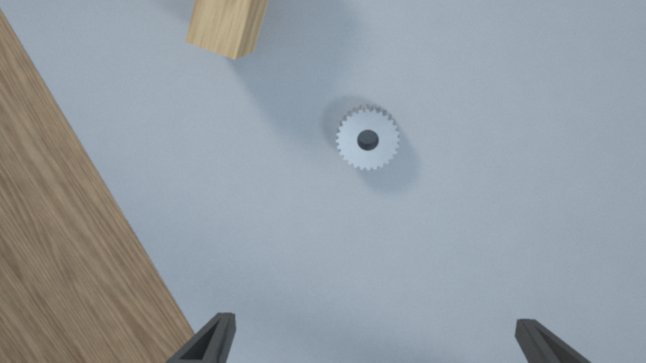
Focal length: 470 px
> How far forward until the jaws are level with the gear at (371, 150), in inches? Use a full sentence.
The remaining forward travel before the fingers are even with the gear at (371, 150) is 7.7 inches.
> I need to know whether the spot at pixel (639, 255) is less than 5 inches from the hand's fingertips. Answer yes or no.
No
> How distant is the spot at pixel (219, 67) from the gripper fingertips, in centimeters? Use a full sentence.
The straight-line distance between the gripper tips and the spot at pixel (219, 67) is 24.0 centimeters.
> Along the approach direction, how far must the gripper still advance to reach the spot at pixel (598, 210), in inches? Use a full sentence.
Measured along the approach axis, the fingertips are short of the spot at pixel (598, 210) by 8.0 inches.
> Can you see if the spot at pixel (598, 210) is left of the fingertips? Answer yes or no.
No
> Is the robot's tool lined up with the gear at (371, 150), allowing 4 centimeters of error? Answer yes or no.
Yes
